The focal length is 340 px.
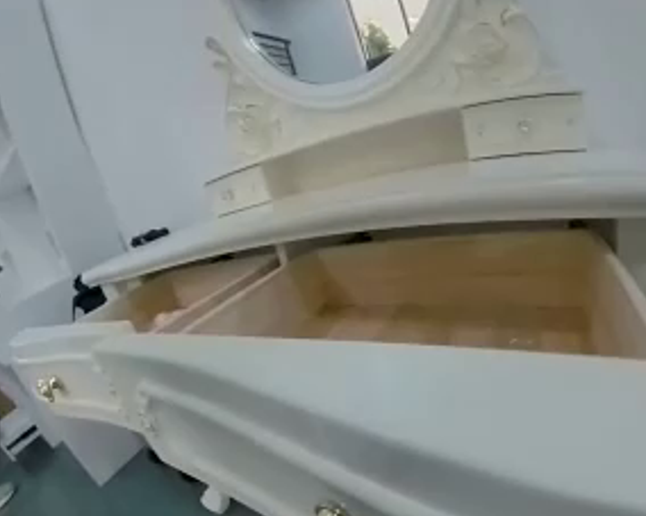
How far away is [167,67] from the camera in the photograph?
0.894 m

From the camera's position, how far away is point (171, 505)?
0.847m

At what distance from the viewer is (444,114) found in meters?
0.519

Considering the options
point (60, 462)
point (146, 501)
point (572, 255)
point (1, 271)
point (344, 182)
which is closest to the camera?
point (572, 255)

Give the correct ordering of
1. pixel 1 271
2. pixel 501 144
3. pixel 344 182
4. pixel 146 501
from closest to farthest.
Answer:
1. pixel 501 144
2. pixel 344 182
3. pixel 146 501
4. pixel 1 271

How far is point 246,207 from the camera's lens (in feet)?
2.470

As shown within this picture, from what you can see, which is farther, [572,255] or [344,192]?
[344,192]

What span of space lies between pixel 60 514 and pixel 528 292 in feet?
5.443

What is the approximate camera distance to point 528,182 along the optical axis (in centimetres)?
22.6

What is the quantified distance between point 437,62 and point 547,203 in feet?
1.577

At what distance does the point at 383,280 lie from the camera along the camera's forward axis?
40.5cm

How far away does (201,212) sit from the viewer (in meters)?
0.990

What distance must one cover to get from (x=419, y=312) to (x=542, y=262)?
0.445ft

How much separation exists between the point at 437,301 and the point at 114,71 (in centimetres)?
120.6

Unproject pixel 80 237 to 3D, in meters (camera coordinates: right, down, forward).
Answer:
(-0.896, -0.123, 1.153)

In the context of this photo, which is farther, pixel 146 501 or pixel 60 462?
pixel 60 462

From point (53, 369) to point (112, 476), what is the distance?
3.688ft

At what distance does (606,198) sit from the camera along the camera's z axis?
20.4cm

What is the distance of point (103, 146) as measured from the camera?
3.807ft

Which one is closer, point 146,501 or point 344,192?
point 344,192

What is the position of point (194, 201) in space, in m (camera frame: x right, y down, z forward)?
(-0.370, -0.177, 0.996)

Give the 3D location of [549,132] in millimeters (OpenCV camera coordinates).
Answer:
(307, -188, 445)

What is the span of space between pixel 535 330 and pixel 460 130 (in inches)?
13.88
